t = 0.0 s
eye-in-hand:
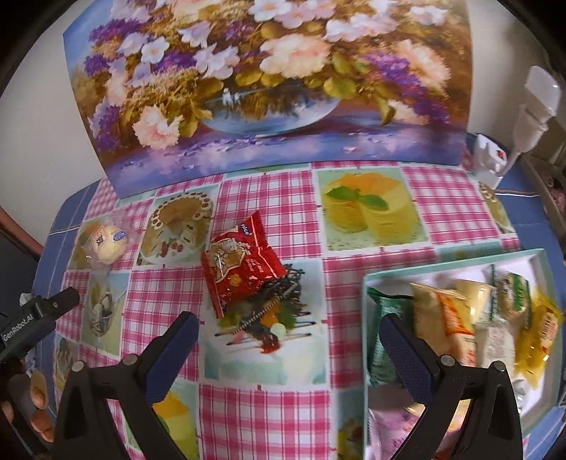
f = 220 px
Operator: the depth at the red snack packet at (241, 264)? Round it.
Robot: Somewhere near 18 cm.
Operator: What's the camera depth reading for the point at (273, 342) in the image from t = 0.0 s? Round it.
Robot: Estimated at 18 cm.
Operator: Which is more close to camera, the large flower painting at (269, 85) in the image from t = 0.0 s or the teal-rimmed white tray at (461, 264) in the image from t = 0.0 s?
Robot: The teal-rimmed white tray is closest.
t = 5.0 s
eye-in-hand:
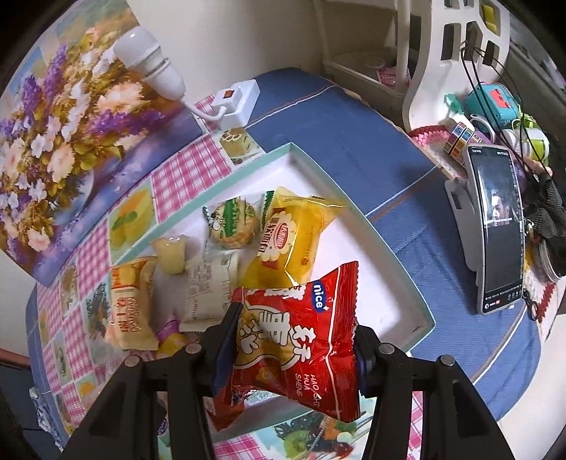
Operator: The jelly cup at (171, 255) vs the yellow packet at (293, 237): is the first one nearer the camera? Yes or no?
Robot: No.
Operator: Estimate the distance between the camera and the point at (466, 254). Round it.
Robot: 17 cm from the camera.
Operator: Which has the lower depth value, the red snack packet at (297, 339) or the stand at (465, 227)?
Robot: Pretty sure it's the red snack packet.
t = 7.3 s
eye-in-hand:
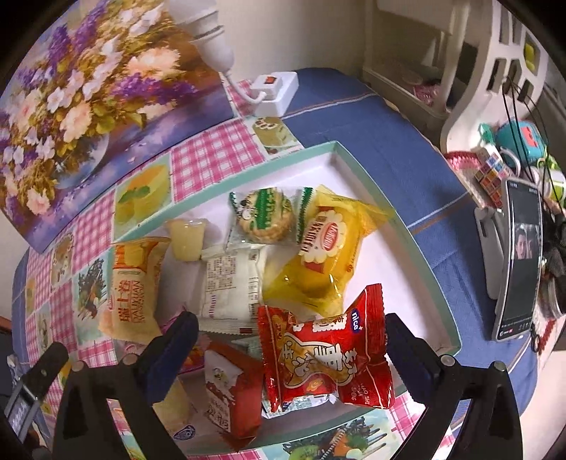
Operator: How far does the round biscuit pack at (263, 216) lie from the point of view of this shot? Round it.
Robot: The depth is 19 cm.
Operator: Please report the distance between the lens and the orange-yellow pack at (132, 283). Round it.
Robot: I'd say 14 cm.
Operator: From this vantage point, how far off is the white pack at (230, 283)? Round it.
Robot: Estimated at 17 cm.
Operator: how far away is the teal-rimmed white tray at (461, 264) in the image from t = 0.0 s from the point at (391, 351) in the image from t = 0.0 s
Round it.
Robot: Best guess: 14 cm.
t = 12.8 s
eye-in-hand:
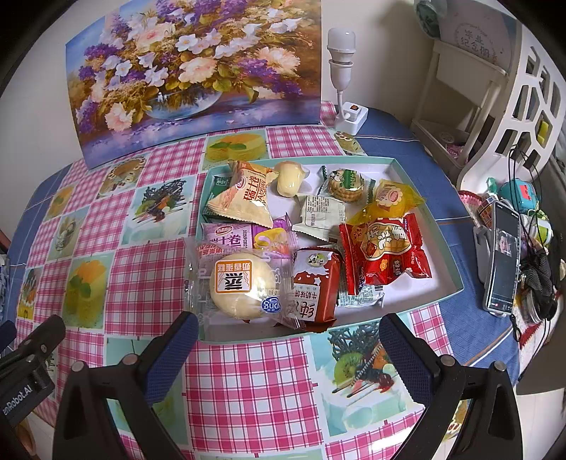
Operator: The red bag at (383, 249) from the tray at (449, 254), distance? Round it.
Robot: Somewhere around 13 cm.
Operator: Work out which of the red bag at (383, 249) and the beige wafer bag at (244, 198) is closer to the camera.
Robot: That would be the red bag.
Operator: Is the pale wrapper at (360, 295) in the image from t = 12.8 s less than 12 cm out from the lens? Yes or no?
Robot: No.
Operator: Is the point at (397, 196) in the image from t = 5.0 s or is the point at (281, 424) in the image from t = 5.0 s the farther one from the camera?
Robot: It would be the point at (397, 196) in the image from t = 5.0 s.
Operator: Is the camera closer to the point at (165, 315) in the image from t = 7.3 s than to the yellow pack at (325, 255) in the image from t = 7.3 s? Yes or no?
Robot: No.
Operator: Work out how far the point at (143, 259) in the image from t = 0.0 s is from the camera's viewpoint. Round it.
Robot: The point at (143, 259) in the image from t = 0.0 s sits about 25 cm away.
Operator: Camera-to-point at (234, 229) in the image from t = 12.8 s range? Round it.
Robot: Depth: 21 cm.
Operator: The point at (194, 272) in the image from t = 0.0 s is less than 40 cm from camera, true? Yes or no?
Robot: Yes.
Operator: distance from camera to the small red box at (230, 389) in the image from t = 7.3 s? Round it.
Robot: It's roughly 11 cm from the lens.
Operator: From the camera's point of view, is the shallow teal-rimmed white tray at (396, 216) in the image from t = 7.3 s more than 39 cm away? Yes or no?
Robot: No.
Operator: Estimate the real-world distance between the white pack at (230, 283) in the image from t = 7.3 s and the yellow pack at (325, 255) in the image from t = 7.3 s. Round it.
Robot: ~8 cm
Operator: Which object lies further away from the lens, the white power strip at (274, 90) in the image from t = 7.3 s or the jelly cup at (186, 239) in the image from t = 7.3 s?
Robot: The farther one is the white power strip.
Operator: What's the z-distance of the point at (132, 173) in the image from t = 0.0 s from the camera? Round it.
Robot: Close to 28 cm.
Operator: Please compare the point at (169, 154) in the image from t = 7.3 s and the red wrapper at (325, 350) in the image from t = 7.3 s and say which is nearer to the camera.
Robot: Closer: the red wrapper at (325, 350) in the image from t = 7.3 s
